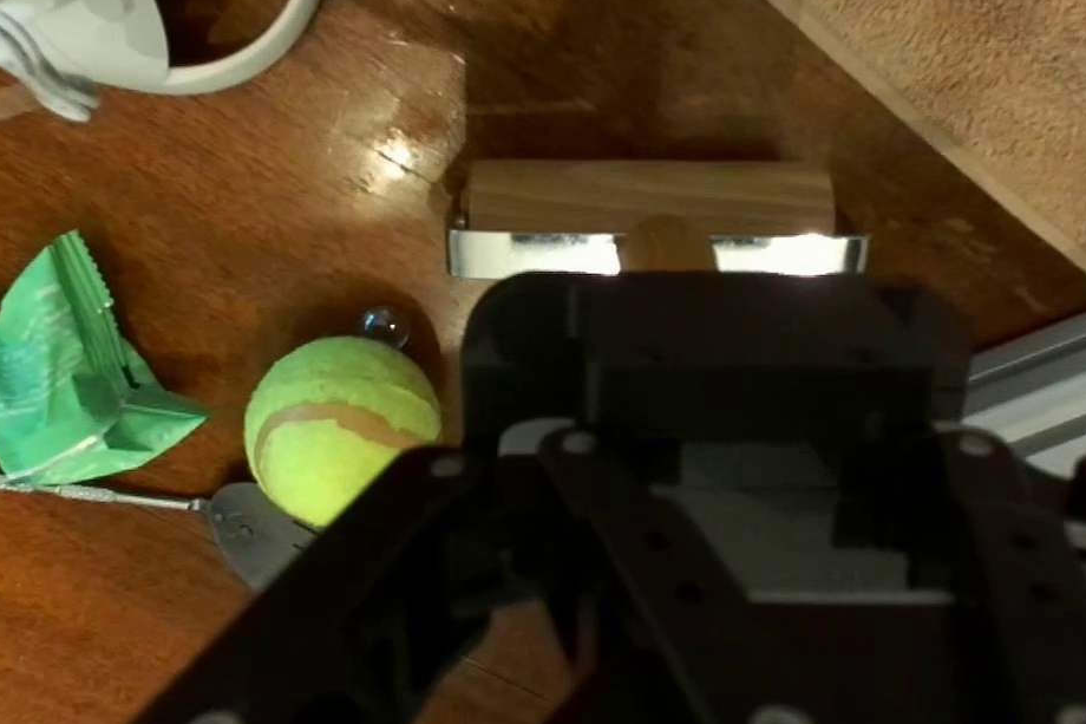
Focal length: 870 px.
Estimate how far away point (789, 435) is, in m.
0.137
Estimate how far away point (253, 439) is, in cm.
27.3
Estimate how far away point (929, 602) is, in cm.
9.6
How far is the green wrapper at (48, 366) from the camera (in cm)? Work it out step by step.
Real size ≈ 6.6 cm
Edge pixels: (2, 301), (123, 473)
Size in pixels = √((123 − 2)² + (473 − 301)²) = 210 px
Distance from the camera = focal length × real size ÷ size in pixels = 870 × 6.6 ÷ 210 = 27.3 cm
